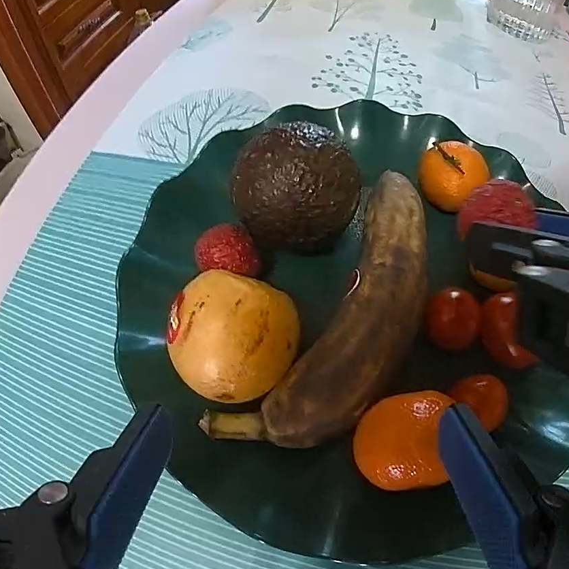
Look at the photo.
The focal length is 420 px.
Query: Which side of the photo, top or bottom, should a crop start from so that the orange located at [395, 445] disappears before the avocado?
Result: Bottom
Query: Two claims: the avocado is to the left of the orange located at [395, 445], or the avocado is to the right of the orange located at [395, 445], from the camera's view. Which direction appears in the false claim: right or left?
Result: Right
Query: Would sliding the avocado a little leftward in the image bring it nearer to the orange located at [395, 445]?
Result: No
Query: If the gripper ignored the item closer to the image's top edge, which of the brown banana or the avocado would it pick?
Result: The brown banana
